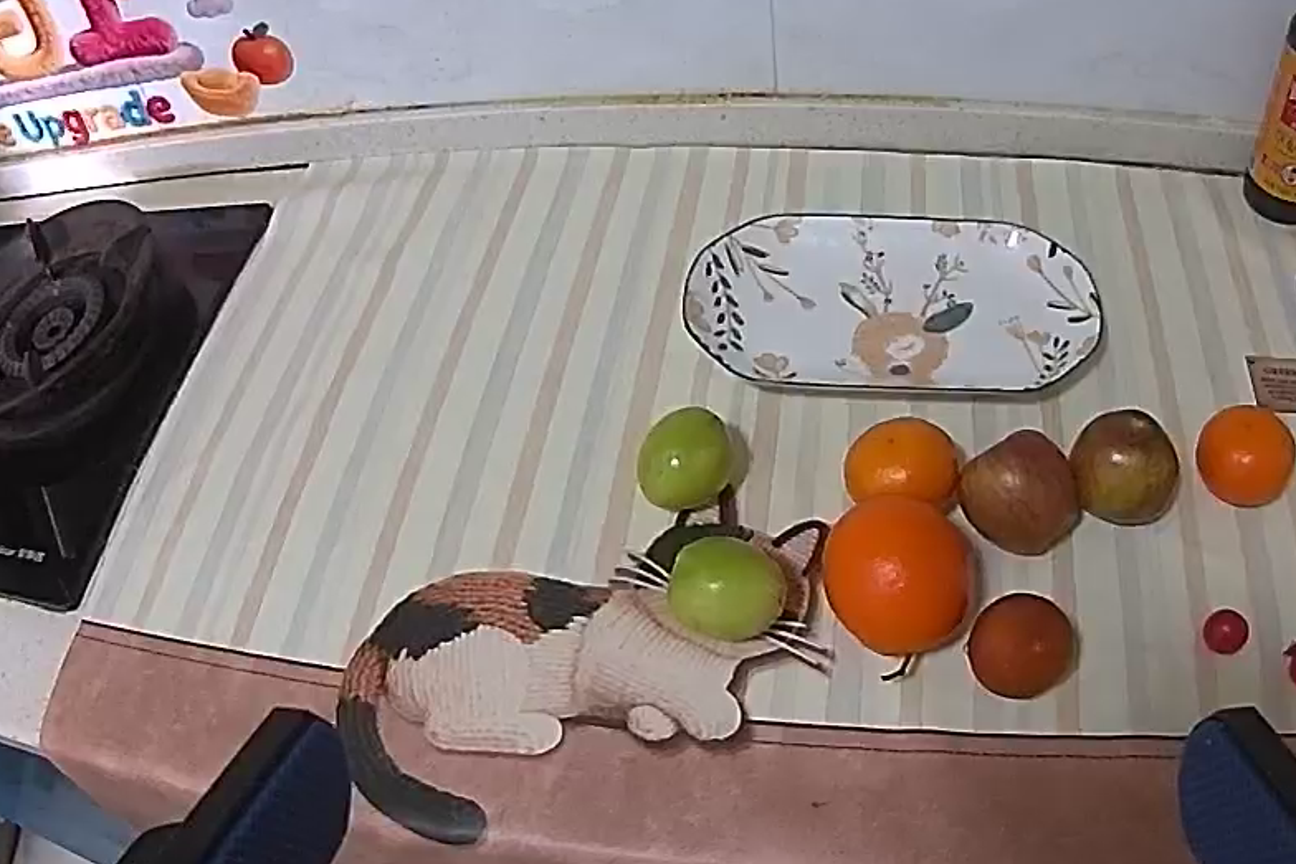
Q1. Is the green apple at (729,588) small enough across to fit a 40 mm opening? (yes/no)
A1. no

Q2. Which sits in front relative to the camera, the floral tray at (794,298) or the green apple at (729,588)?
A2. That's the green apple.

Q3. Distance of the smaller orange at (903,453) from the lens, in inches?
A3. About 22.3 in from the camera.

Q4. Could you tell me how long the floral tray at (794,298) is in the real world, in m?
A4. Maybe 0.283 m.

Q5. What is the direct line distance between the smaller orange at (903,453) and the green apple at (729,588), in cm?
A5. It comes to 12.5 cm.

